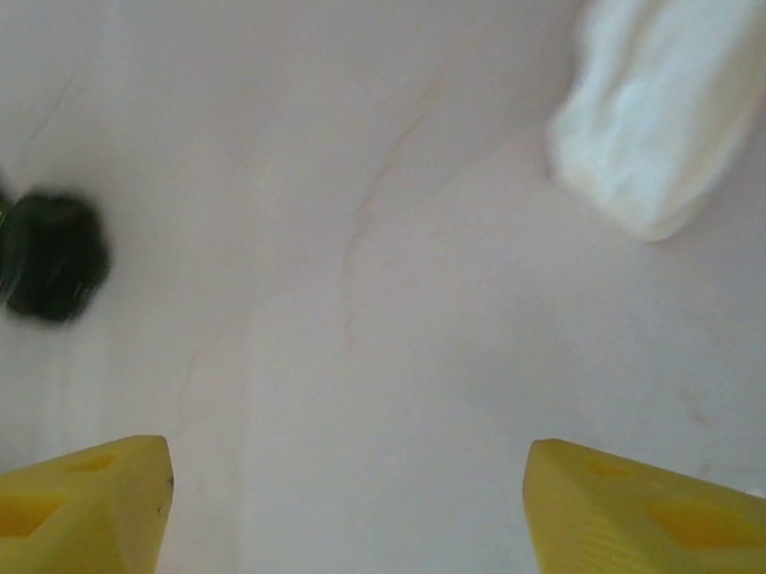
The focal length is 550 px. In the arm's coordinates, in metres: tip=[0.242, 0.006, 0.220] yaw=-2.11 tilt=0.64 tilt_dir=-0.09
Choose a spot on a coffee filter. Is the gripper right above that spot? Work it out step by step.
Coffee filter: pixel (665, 100)
Where the gripper would land: (465, 369)
Offset right in the image: about 0.085 m
Offset up in the image: about 0.111 m
Image right, in the arm's axes = (cos(yaw), sin(yaw)) = (cos(-2.11), sin(-2.11)) = (-0.513, -0.858)
Image up, in the arm's axes = (-sin(yaw), cos(yaw)) = (0.858, -0.513)
Move = offset right * image right + offset up * image up = 0.085 * (-0.513, -0.858) + 0.111 * (0.858, -0.513) = (0.052, -0.130) m
New position = tip + move = (0.242, 0.006) + (0.052, -0.130) = (0.294, -0.124) m
Distance to move = sqrt(0.052^2 + (-0.130)^2) = 0.140 m
Lined up (within 0.02 m)? 0.140 >= 0.02, so no
